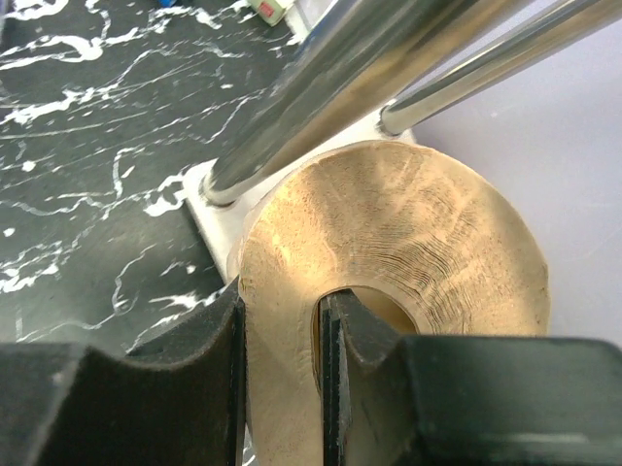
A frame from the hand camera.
Can you tell me whether the spot at pixel <436, 268> or the spot at pixel <532, 68> is closer to the camera?
the spot at pixel <436, 268>
I want to know how far the spot at pixel <22, 210> is from the camera.
268mm
What's the depth of the spot at pixel <34, 301> in this frame?
267mm
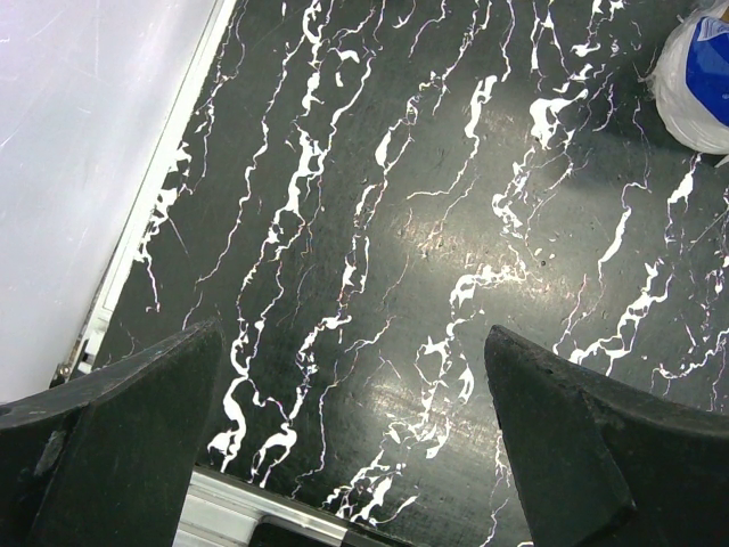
I want to know how far the spot at pixel <288, 442> is from the camera.
351mm
What's the depth of the spot at pixel <228, 356> in this frame?
349mm
